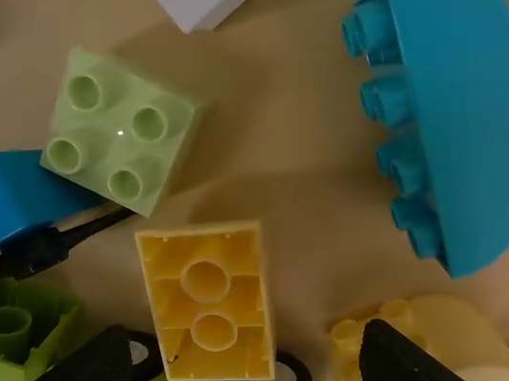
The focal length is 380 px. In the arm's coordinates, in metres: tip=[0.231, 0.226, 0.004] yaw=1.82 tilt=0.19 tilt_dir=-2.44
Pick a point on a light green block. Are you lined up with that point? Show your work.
Light green block: at (122, 132)
Spot straight below the gripper: (249, 322)
Error right in the picture ≈ -0.029 m
Error up in the picture ≈ 0.052 m
Picture right, in the arm's axes = (cos(yaw), sin(yaw)) = (cos(1.82), sin(1.82)) = (-0.247, 0.969)
Picture up, in the arm's axes = (-sin(yaw), cos(yaw)) = (-0.969, -0.247)
Move = error right × picture right + error up × picture up = -0.029 × (-0.247, 0.969) + 0.052 × (-0.969, -0.247) = (-0.043, -0.041) m
New position = tip + move = (0.231, 0.226) + (-0.043, -0.041) = (0.188, 0.185) m
Length of the move = √((-0.043)² + (-0.041)²) = 0.059 m
Lined up (within 0.02 m)? 0.059 ≥ 0.02, so no
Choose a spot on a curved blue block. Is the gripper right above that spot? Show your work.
Curved blue block: at (472, 118)
Spot straight below the gripper: (249, 322)
Error right in the picture ≈ 0.044 m
Error up in the picture ≈ 0.056 m
Picture right, in the arm's axes = (cos(yaw), sin(yaw)) = (cos(1.82), sin(1.82)) = (-0.247, 0.969)
Picture up, in the arm's axes = (-sin(yaw), cos(yaw)) = (-0.969, -0.247)
Move = error right × picture right + error up × picture up = 0.044 × (-0.247, 0.969) + 0.056 × (-0.969, -0.247) = (-0.065, 0.029) m
New position = tip + move = (0.231, 0.226) + (-0.065, 0.029) = (0.166, 0.255) m
Length of the move = √((-0.065)² + 0.029²) = 0.071 m
Lined up (within 0.02 m)? 0.071 ≥ 0.02, so no
